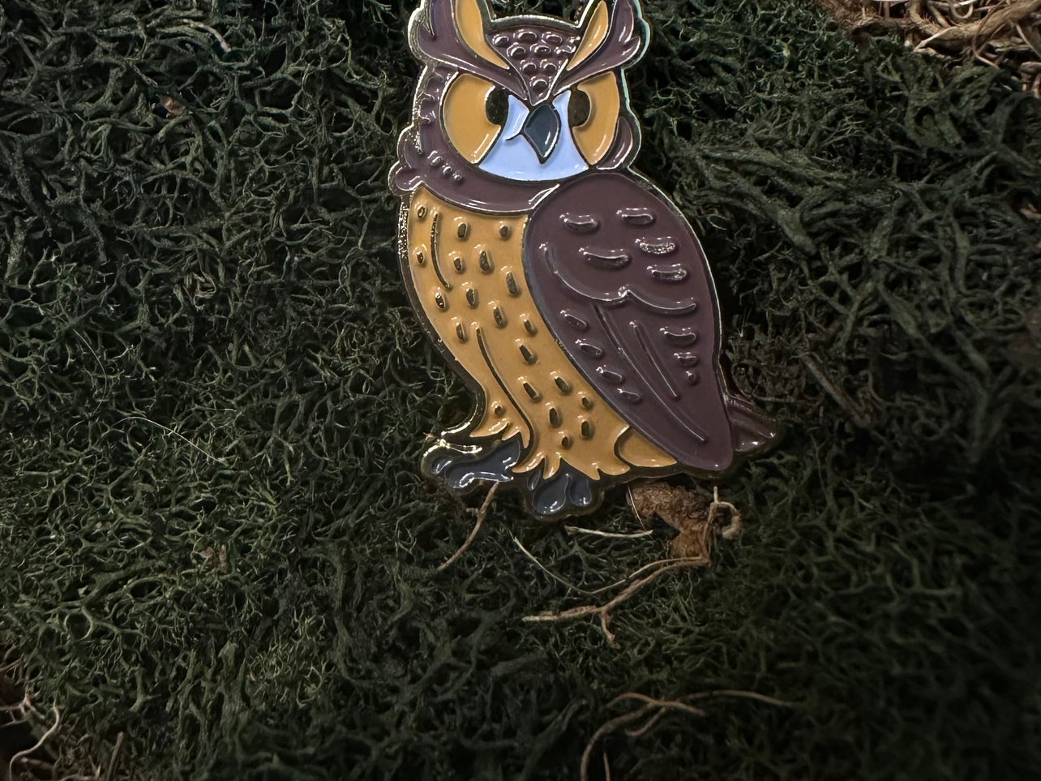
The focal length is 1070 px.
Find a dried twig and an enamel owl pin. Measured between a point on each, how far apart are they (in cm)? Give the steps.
Dried twig: at (652, 571), depth ≈ 8.2 cm
Enamel owl pin: at (555, 255), depth ≈ 8.5 cm
Difference across the image ≈ 2.5 cm
Depth difference = 8.5 − 8.2 = 0.3 cm
Distance = √(difference across the image² + depth difference²) = √(2.5² + 0.3²) = 2.5 cm
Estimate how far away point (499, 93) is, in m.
0.088
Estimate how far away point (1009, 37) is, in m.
0.081
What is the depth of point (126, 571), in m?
0.089
